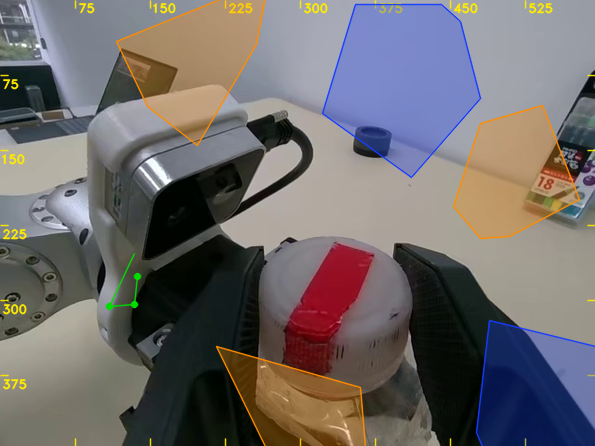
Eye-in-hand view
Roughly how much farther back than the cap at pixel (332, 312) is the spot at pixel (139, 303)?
The depth of the spot at pixel (139, 303) exceeds that of the cap at pixel (332, 312) by 70 mm.
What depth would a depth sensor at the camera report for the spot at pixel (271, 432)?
Along the camera's viewing axis, the spot at pixel (271, 432) is 116 mm out.
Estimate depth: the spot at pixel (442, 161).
The scene depth at the spot at pixel (442, 161) is 661 mm.
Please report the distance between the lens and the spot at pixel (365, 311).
The spot at pixel (365, 311) appears at a camera distance of 81 mm.
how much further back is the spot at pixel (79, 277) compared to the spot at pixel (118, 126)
Compared with the spot at pixel (118, 126), the spot at pixel (79, 277) is farther from the lens by 87 mm.
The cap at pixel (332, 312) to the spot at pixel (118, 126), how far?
The distance of the cap at pixel (332, 312) from the spot at pixel (118, 126) is about 76 mm.
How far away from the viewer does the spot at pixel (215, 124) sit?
The spot at pixel (215, 124) has a depth from the camera of 115 mm.
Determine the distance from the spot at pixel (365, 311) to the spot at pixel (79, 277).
A string stretched from the spot at pixel (365, 311) to the spot at pixel (79, 277) would measure 166 mm.
